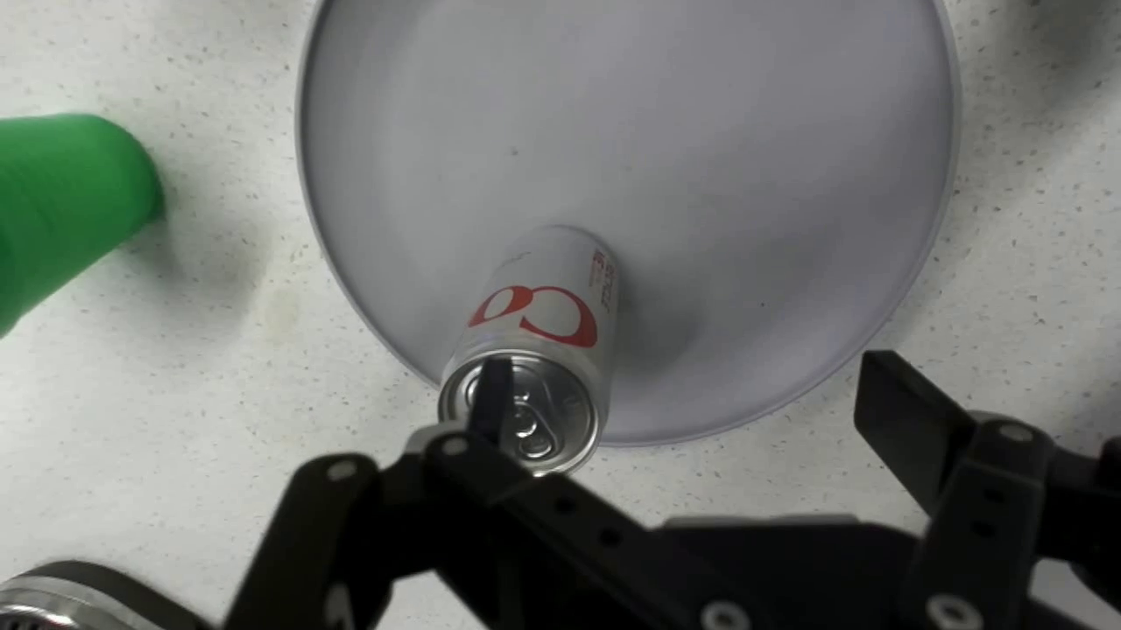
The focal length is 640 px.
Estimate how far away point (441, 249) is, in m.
0.291
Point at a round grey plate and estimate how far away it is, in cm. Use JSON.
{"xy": [722, 129], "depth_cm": 25.6}
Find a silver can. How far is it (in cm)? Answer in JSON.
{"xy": [543, 316], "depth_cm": 20.6}
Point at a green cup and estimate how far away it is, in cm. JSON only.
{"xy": [80, 180], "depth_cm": 24.8}
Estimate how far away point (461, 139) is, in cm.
26.9
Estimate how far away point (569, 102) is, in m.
0.258
